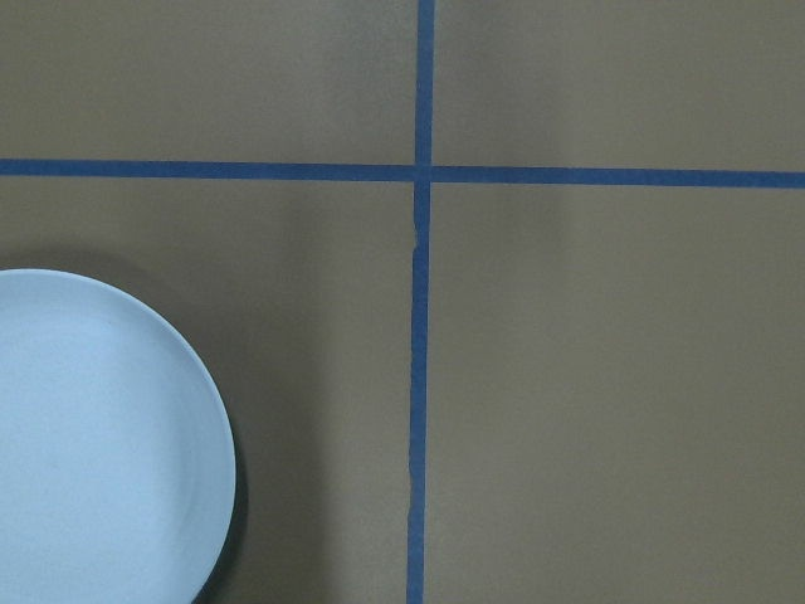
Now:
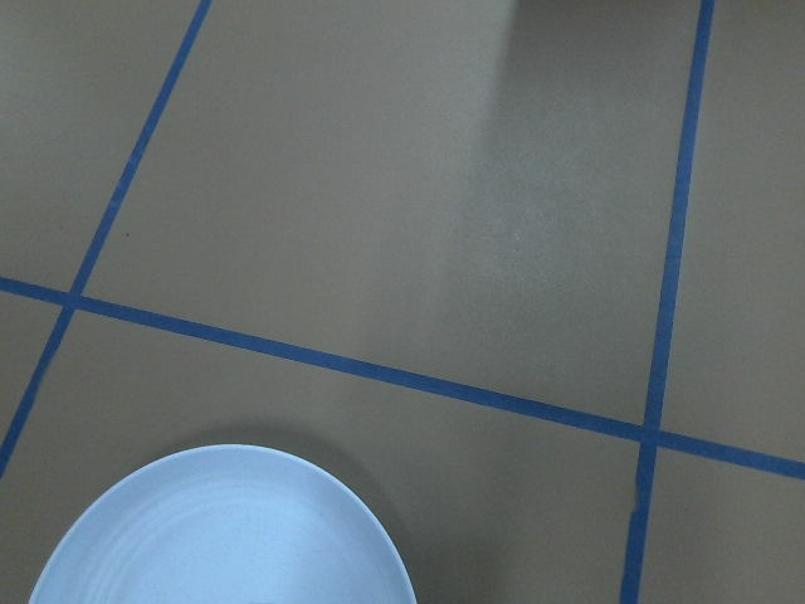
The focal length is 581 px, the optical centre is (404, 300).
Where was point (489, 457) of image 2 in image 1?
[272, 229]
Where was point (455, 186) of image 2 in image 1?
out of view
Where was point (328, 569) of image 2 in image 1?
[138, 366]
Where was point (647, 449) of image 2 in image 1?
[421, 187]
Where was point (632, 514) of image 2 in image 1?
[414, 251]
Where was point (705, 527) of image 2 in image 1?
[481, 248]
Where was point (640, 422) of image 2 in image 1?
[412, 161]
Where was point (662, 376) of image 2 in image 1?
[428, 112]
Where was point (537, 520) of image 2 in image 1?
[328, 277]
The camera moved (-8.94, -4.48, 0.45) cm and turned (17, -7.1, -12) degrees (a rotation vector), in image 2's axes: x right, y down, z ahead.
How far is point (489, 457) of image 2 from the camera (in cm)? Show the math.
Same point in image 1: (272, 229)
Lens distortion: small
With the camera's turn undone = (272, 229) rotated by (-17, 7.1, 12) degrees = (345, 383)
Parallax in x = 345 - 489 = -144 px
Pixels from centre = 345 - 404 = -59 px
Depth = (focal length * move right - pixels from centre * move ahead) / parallax = (581 * (-8.94) - (-59) * 0.45) / (-144) = (-5194.14 - (-26.55)) / (-144) = -5167.59 / (-144) = 35.9 cm
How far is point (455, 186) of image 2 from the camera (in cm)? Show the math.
Same point in image 1: out of view, so can't triangulate
Estimated depth ~ 41.5 cm
